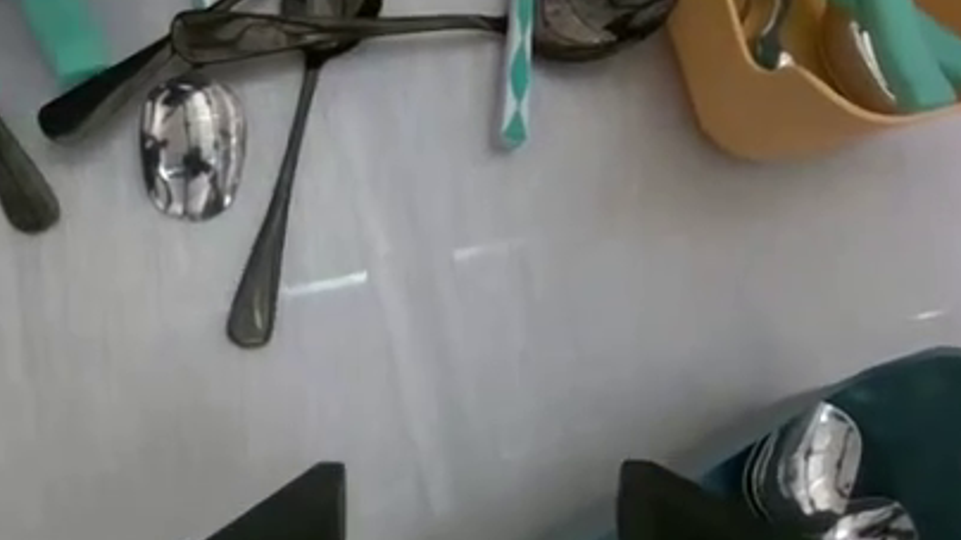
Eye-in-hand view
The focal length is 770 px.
If someone wants the gripper to touch the silver spoon at column 193, row 132, which way, left or right, should they move it in the camera's view?
Answer: left
If the white-and-teal patterned handle at column 522, row 8 rolls and bumps the silver spoon at column 193, row 132, does the silver spoon at column 193, row 132 get pushed left or right as the camera sees it?
Answer: left
If rows were numbered upward starting from the bottom edge, which of the white-and-teal patterned handle at column 522, row 8 or the silver spoon at column 193, row 132 would be in a higher-numbered row?
Answer: the white-and-teal patterned handle
